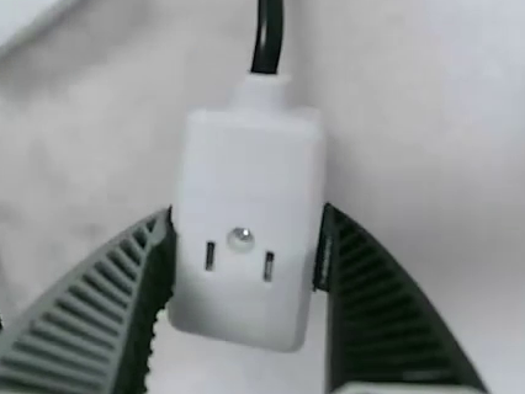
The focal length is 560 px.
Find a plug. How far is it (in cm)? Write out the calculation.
Position in the image: (248, 205)
Endpoints: (229, 340), (266, 75)
Span in the image = sqrt((266 - 229)^2 + (340 - 75)^2) = 268 px
True span ≈ 5.5 cm
Distance from the camera = focal length * true span / span in the image = 560 * 5.5 / 268 = 11.5 cm
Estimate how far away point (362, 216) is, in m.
0.160
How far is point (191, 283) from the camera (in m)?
0.116
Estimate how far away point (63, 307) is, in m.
0.096
